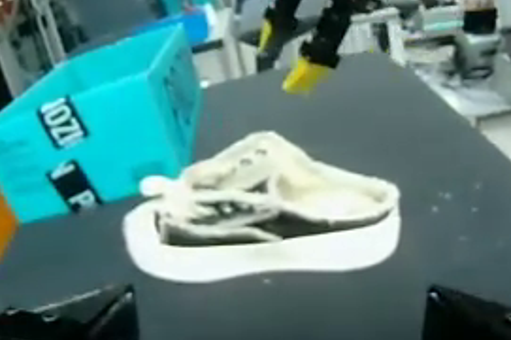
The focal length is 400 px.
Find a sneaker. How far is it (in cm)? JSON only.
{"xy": [261, 208], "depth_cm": 30.6}
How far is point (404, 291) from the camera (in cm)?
29.7
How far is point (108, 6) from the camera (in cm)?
166.6
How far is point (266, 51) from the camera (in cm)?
38.1
